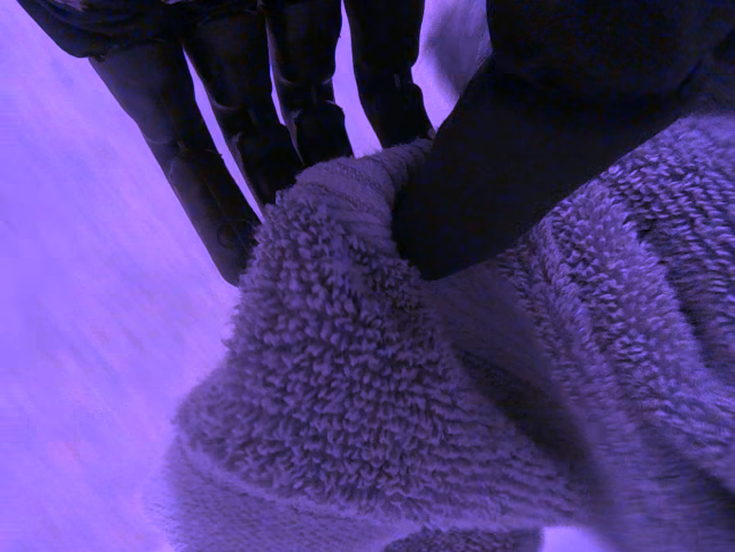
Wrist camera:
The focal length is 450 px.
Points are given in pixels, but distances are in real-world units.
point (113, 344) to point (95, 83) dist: 0.27m
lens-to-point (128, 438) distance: 0.47m
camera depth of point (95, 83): 0.47m
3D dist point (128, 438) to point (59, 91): 0.36m
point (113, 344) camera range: 0.46m
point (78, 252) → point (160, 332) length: 0.11m
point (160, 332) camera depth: 0.48m
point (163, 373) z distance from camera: 0.48m
